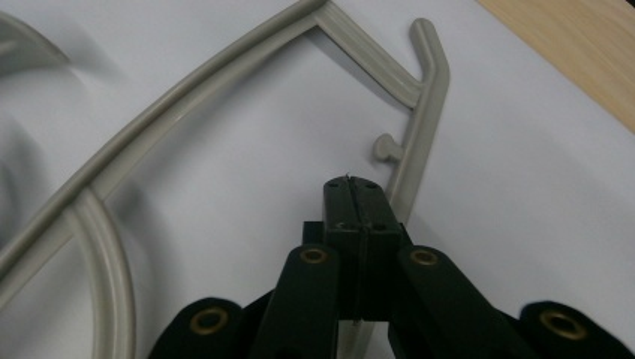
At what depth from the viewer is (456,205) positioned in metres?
0.122

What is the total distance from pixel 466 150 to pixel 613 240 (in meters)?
0.066

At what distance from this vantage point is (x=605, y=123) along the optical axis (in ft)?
0.455

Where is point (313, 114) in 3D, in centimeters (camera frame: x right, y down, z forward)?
(-0.1, -2.5, 12.5)

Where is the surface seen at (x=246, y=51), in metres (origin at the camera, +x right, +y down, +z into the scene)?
(-0.028, -0.050, 0.127)

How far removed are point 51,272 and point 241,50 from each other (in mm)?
94

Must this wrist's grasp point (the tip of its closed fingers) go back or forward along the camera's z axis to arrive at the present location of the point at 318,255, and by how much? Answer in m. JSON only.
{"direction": "back", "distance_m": 0.042}

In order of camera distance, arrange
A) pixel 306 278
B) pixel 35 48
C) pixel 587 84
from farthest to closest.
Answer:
pixel 587 84 > pixel 35 48 > pixel 306 278

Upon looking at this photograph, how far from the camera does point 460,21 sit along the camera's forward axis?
14.4 centimetres

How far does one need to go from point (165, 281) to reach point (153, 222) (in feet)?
0.066

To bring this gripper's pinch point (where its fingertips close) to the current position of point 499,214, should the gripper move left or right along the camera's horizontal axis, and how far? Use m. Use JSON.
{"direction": "right", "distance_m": 0.060}

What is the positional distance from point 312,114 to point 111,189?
0.074 meters

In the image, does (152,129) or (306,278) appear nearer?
(306,278)

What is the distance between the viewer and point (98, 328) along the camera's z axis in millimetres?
80

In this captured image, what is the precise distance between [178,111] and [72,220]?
0.050 m

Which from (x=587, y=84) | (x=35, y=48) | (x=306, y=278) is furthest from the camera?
(x=587, y=84)

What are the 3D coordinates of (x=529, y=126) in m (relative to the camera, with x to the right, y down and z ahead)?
(0.088, -0.022, 0.134)

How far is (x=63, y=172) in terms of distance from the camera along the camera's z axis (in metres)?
0.109

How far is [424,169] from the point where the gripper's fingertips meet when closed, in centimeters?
3.6

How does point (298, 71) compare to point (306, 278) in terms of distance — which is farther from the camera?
point (298, 71)

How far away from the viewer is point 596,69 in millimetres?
171

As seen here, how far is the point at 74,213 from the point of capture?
86 millimetres

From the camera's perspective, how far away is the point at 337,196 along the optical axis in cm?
8.7

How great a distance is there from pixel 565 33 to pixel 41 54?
24.4cm

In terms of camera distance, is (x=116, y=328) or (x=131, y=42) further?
(x=131, y=42)

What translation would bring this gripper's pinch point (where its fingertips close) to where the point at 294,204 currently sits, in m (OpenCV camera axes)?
(-0.017, 0.002, 0.003)

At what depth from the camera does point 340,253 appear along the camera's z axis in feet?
0.240
